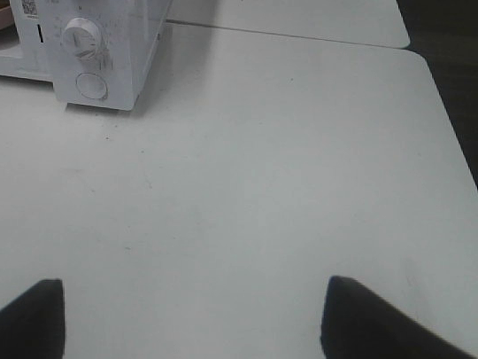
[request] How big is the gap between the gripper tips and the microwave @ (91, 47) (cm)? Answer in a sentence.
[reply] Right now, the microwave @ (91, 47) is 39.0cm from the gripper tips.
